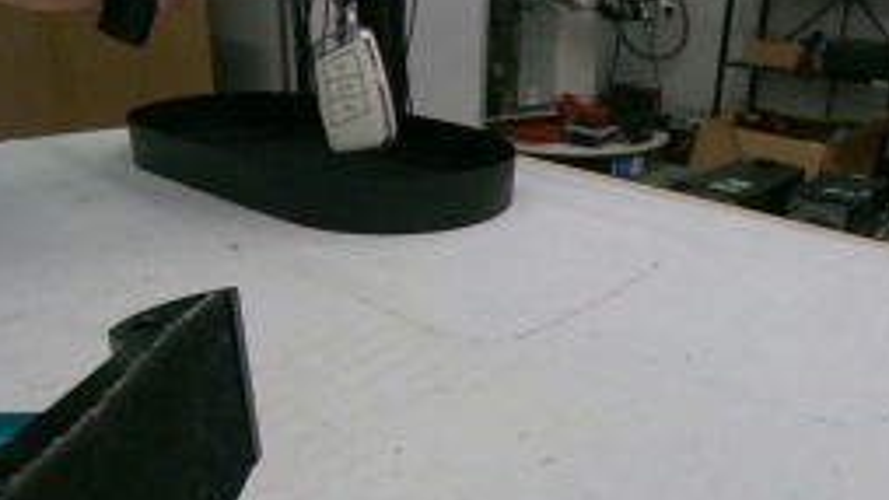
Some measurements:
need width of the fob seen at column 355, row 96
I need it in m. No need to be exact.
0.04 meters
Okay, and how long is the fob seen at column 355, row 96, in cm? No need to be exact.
6 centimeters
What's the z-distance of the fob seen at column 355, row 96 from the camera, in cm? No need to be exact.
40 centimeters
